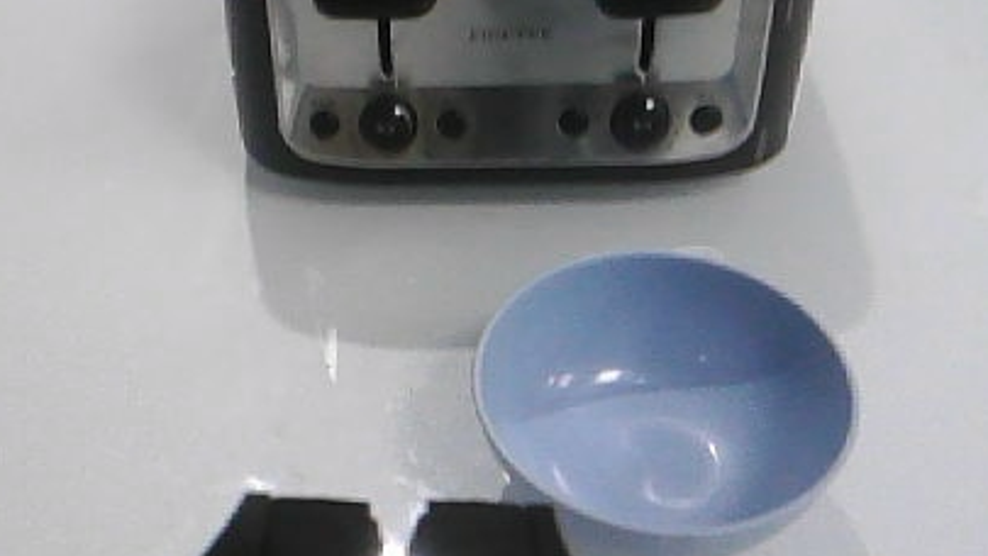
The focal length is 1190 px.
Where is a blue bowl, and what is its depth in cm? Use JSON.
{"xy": [655, 391], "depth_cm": 48.4}
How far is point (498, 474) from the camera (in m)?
0.471
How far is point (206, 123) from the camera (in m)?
0.639
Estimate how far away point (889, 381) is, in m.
0.493
